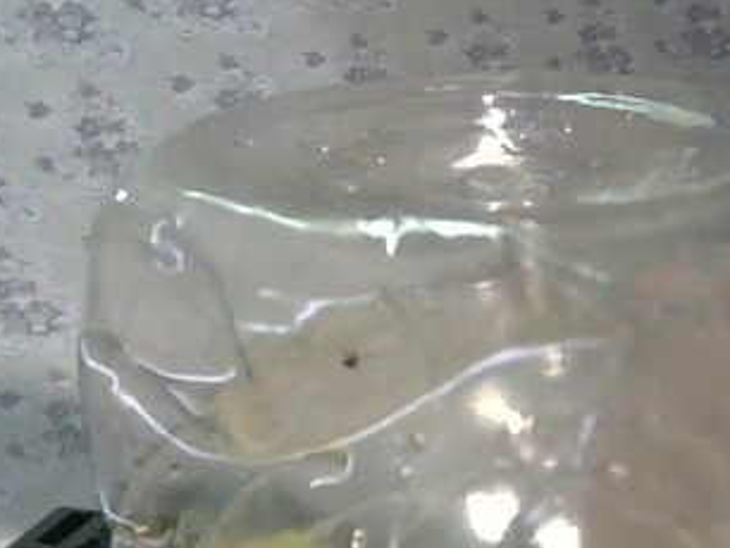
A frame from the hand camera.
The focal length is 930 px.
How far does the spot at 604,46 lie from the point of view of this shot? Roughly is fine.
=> 67 cm
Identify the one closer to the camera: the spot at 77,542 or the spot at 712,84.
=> the spot at 77,542
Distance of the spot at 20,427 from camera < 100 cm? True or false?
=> true
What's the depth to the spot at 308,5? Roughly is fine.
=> 63 cm
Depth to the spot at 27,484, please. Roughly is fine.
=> 64 cm
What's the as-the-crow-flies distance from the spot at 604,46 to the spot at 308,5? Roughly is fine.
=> 22 cm
